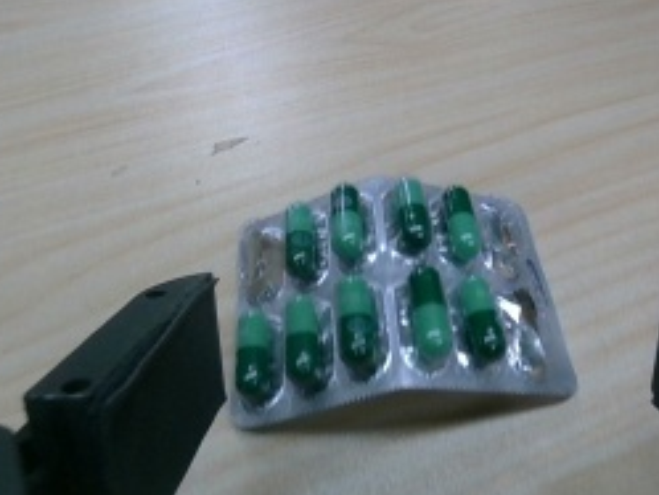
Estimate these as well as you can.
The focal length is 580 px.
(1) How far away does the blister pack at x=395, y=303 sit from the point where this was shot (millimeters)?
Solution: 124 mm
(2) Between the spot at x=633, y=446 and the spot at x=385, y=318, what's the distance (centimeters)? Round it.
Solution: 6 cm
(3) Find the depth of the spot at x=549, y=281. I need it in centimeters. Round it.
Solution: 14 cm
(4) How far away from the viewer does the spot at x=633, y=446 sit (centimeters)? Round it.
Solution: 12 cm
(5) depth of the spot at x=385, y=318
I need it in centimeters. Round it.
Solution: 12 cm
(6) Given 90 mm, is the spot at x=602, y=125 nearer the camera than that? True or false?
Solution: false
